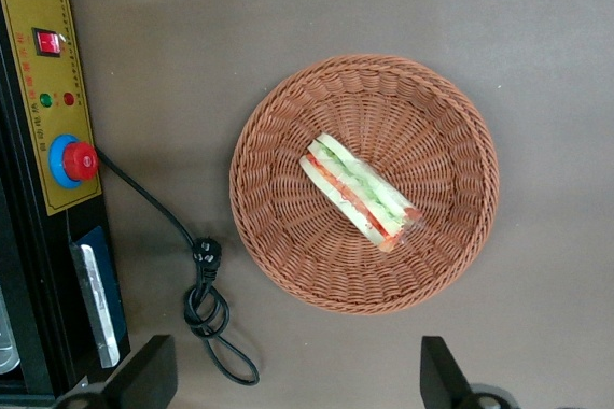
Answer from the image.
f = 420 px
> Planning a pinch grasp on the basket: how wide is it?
About 30 centimetres.
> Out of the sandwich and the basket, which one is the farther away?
The basket.
